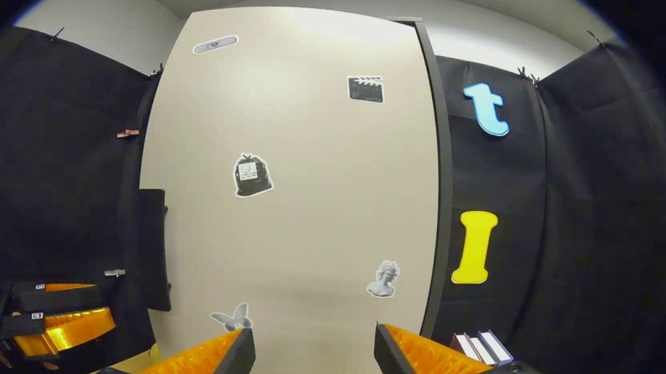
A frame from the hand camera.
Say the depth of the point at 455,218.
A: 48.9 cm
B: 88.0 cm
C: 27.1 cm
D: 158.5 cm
B
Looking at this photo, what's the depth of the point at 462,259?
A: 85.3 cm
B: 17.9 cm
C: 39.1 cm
A
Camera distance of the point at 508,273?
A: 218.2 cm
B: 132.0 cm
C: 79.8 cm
C
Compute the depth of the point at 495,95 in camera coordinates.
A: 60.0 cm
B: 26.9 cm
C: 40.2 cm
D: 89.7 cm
D
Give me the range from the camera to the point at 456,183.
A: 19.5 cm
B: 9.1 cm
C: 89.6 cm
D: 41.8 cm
C
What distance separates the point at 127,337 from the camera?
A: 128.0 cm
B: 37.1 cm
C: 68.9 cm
C
